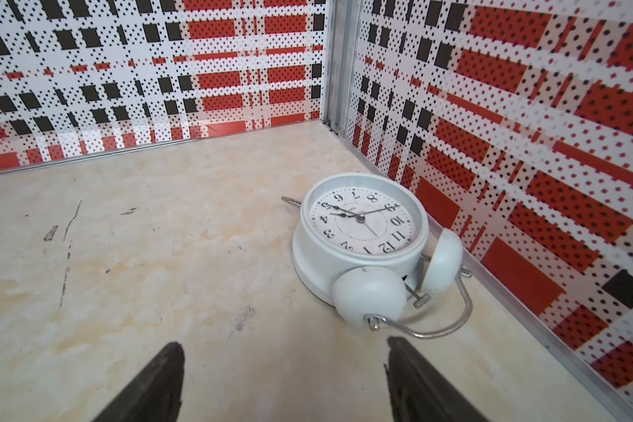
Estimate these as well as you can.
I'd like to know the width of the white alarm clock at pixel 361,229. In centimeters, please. 12.8 centimeters
